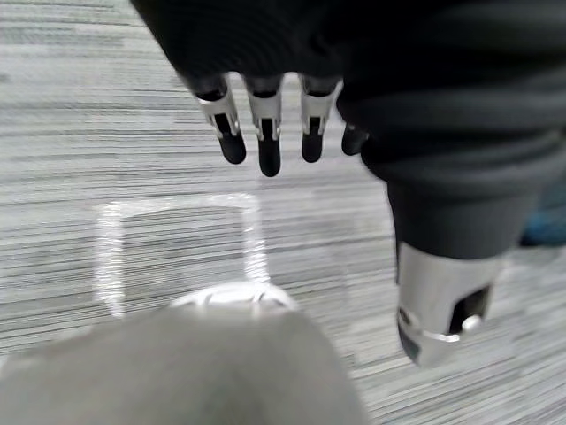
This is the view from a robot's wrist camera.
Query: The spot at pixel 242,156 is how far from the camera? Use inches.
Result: 7 inches.
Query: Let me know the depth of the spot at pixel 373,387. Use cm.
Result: 57 centimeters.
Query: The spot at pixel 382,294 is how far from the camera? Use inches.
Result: 25 inches.
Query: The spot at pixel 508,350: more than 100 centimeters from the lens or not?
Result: No.
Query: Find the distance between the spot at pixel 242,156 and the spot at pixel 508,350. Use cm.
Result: 89 centimeters.
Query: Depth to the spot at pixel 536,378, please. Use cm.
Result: 71 centimeters.
